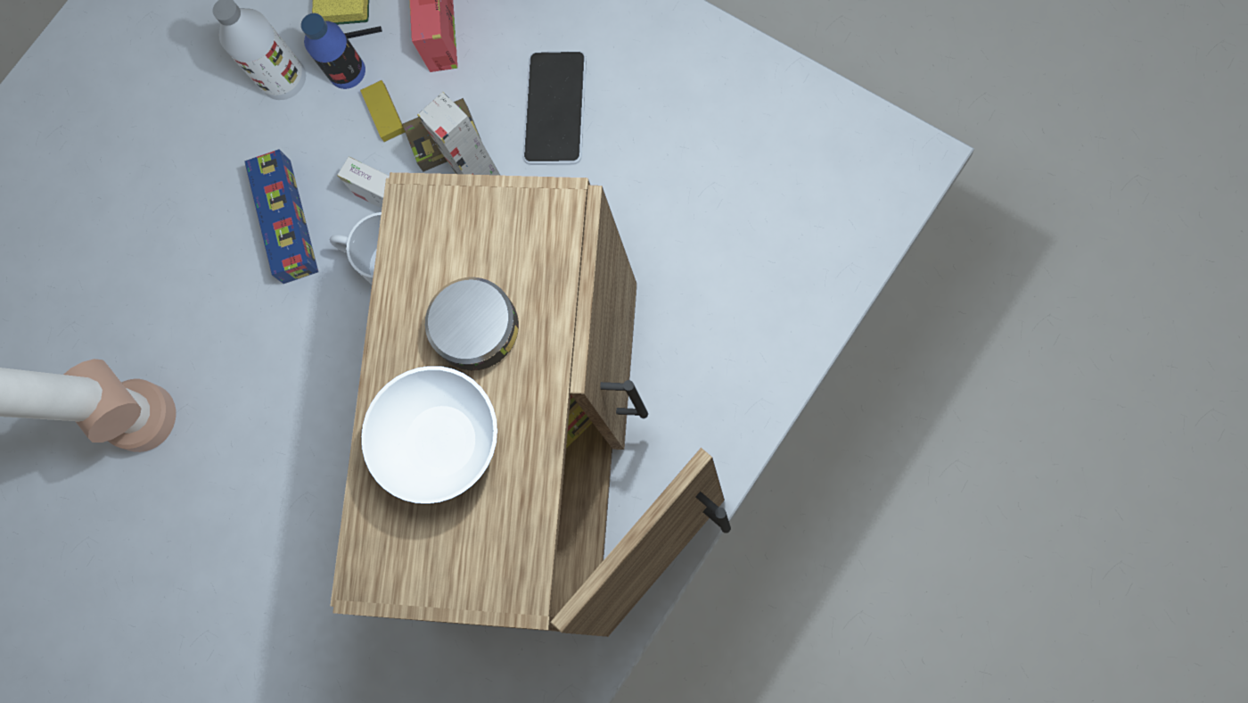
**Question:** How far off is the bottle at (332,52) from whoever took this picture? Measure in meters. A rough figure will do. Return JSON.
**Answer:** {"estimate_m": 1.5}

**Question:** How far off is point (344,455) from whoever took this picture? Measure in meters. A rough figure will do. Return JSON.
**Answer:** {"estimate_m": 1.5}

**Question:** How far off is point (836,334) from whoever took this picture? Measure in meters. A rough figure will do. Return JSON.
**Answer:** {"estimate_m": 1.5}

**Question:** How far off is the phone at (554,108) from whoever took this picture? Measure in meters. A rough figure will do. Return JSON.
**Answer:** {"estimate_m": 1.6}

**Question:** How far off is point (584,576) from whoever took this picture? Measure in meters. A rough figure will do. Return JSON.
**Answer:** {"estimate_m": 1.4}

